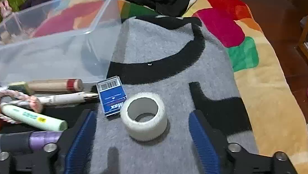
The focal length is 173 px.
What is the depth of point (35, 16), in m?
0.31
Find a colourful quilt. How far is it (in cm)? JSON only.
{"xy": [228, 19], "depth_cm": 47.5}
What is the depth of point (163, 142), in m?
0.14
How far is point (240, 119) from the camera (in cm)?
14.3
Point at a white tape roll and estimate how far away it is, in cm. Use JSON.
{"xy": [144, 115], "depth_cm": 16.4}
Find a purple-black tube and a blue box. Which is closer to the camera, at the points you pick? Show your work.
Purple-black tube: pixel (33, 140), depth ≈ 12.3 cm
Blue box: pixel (112, 98), depth ≈ 17.7 cm
Comparison: 12.3 < 17.7
Closer to the camera: purple-black tube
